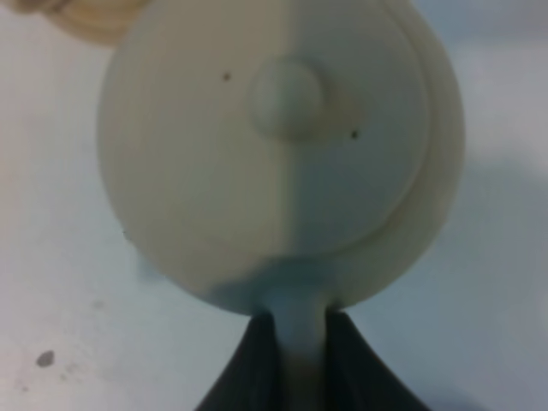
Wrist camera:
depth from camera for point column 413, row 343
22.0 centimeters.
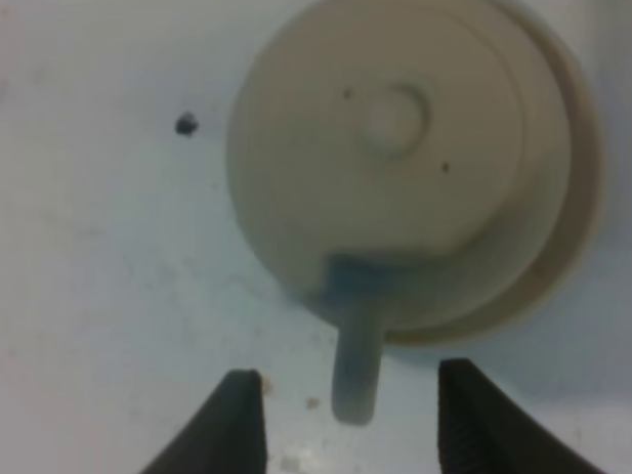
depth from camera for the lidded teapot at pixel column 401, row 141
13.1 centimeters.
